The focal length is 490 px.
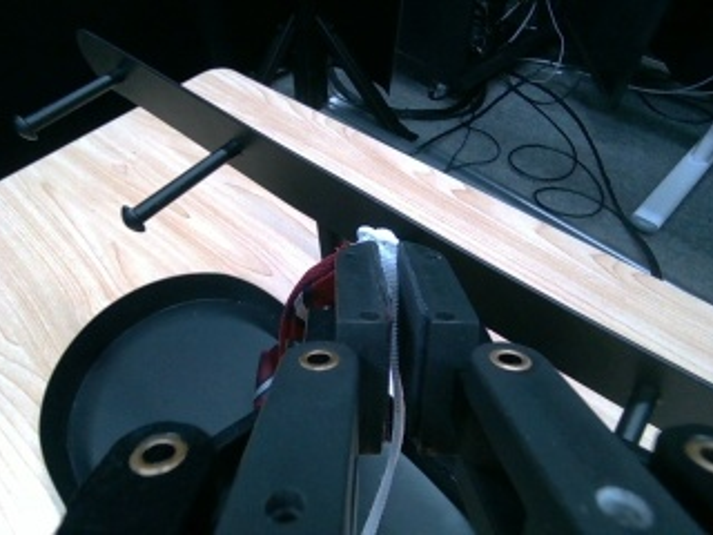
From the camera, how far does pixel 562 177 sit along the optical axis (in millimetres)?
1384

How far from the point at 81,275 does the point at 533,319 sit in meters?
0.354

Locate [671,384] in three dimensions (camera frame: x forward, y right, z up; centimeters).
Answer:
(10.0, 6.5, -2.4)

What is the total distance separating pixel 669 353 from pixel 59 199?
48.8 cm

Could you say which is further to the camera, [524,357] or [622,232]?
[622,232]

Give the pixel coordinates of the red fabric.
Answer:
(304, 295)

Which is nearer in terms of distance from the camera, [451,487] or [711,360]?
[451,487]

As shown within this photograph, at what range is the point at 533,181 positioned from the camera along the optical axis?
4.510 ft

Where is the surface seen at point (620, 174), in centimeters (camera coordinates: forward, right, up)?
(138.2, 74.9, 26.3)

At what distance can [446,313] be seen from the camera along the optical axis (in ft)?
0.258

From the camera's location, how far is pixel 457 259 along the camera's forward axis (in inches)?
4.04

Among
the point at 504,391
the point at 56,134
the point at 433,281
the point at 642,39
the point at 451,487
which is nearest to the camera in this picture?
the point at 504,391

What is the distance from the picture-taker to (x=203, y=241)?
15.04 inches

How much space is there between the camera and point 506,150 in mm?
1460

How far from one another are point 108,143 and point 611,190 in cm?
129.3

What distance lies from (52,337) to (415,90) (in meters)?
1.549

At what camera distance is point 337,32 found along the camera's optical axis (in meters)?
1.403

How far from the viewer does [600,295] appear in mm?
342
